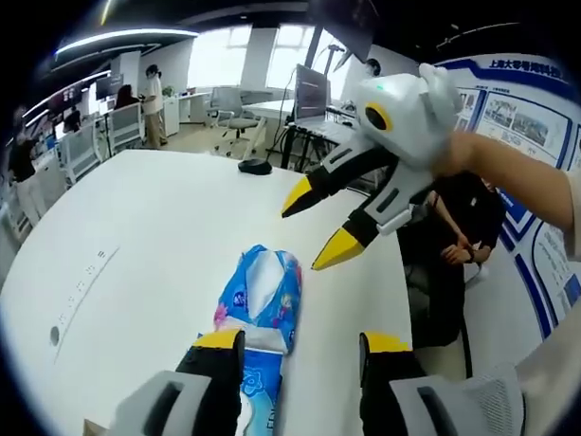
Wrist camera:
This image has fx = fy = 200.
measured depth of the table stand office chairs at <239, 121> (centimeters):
237
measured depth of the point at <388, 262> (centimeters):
37
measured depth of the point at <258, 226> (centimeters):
39
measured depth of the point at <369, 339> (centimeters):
9
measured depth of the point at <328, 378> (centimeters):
19
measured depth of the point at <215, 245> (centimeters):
34
